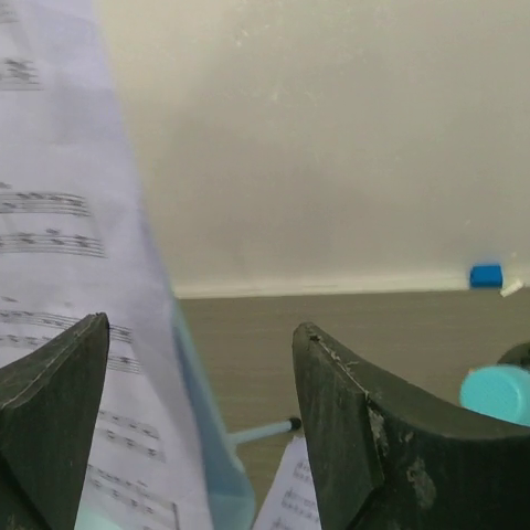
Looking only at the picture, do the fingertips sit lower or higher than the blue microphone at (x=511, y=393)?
The fingertips are higher in the picture.

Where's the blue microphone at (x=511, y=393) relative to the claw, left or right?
Right, as far as I can tell.

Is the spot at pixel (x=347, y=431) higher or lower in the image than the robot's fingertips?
In the image, the spot at pixel (x=347, y=431) appears lower than the robot's fingertips.

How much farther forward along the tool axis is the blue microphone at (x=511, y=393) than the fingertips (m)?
Still 0.036 metres.

